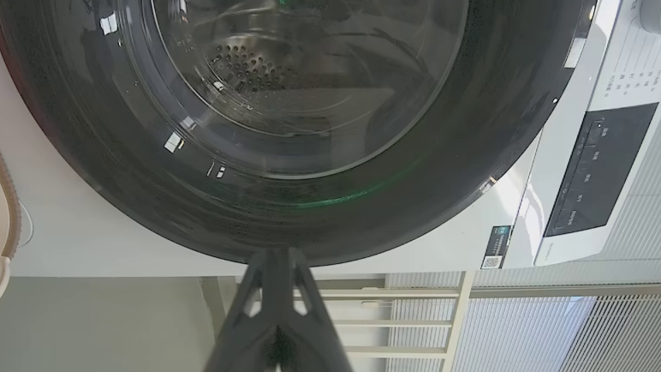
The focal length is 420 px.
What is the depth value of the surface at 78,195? 44 centimeters.
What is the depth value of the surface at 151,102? 42 centimeters.
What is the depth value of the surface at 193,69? 43 centimeters.
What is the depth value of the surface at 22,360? 60 centimeters.
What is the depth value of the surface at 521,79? 40 centimeters.
